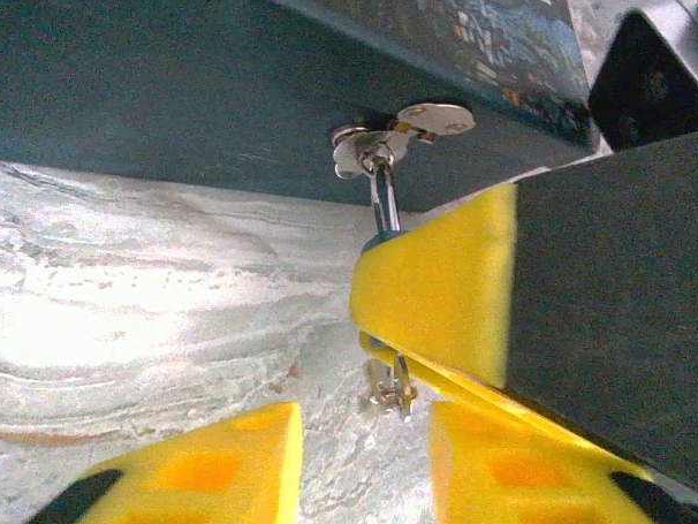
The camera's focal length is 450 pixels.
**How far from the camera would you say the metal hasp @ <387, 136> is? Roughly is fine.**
4 in

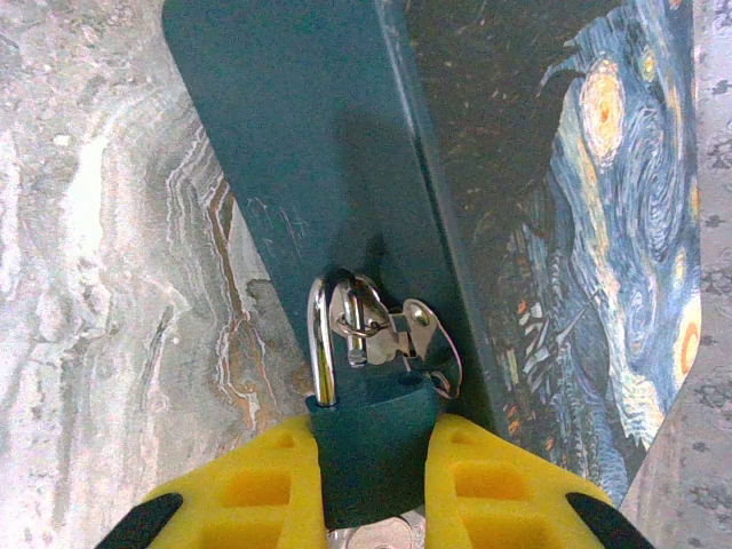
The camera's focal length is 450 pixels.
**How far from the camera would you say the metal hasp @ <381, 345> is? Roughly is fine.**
4 in

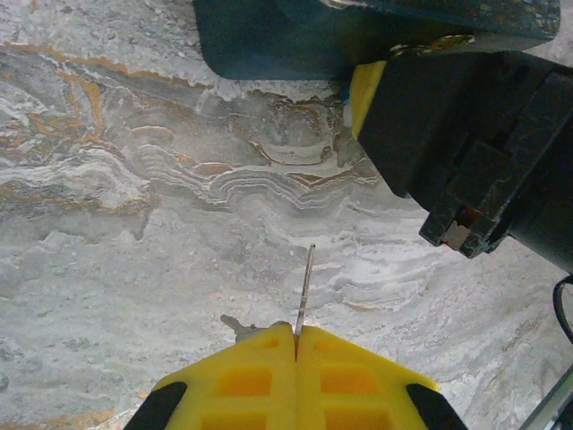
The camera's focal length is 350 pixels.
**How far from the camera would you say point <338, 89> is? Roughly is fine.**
8 in

